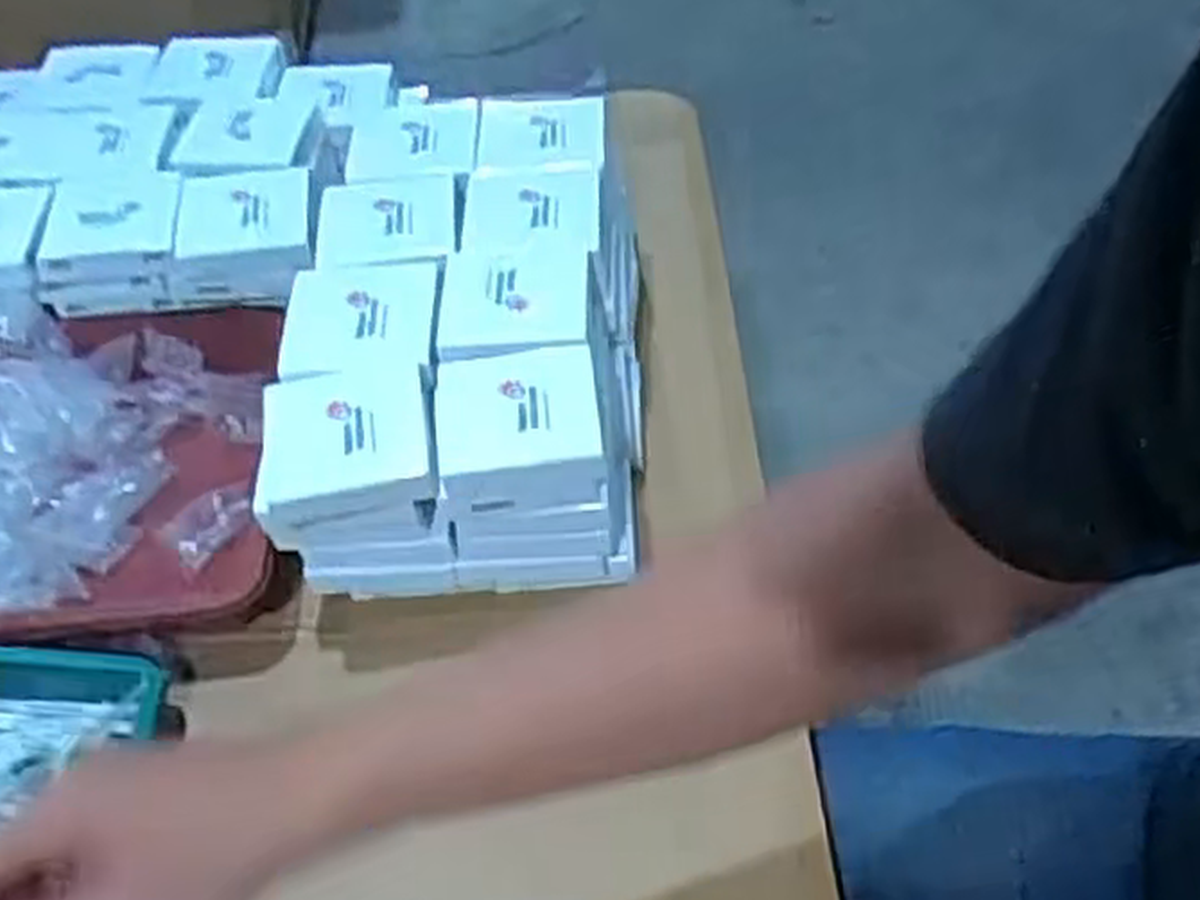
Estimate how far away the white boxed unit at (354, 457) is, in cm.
67.4
